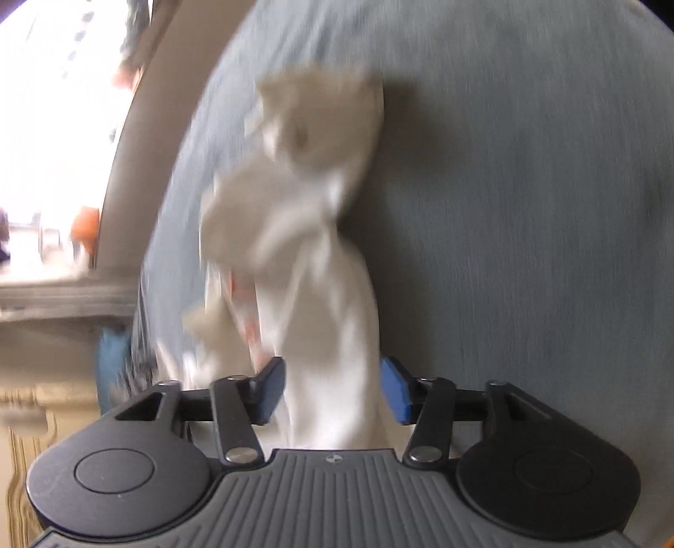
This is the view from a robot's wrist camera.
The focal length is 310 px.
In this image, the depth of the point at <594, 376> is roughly 11.3 cm.
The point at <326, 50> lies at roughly 27.6 cm from the camera.
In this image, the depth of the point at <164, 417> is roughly 6.5 cm.
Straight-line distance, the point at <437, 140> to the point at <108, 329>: 167.5 cm.
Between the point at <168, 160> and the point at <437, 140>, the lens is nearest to the point at <437, 140>.
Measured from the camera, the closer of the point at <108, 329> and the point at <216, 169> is the point at <216, 169>.
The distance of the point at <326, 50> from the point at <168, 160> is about 118.4 cm.
